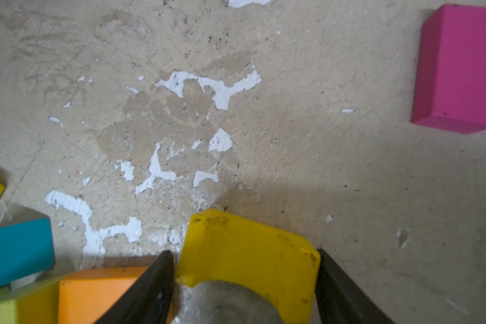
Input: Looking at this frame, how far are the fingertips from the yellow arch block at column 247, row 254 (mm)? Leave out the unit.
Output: 11
